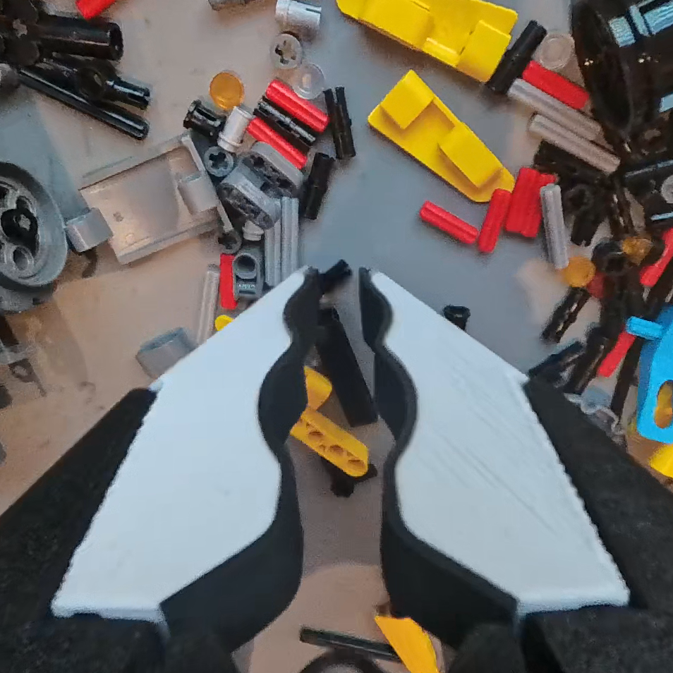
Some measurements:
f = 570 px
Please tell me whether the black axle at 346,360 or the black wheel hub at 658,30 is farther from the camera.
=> The black axle
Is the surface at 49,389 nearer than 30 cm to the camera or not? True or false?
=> True
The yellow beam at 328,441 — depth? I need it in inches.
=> 6.9 in
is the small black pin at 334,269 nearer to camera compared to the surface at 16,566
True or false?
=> False
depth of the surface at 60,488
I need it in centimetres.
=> 7.7 cm
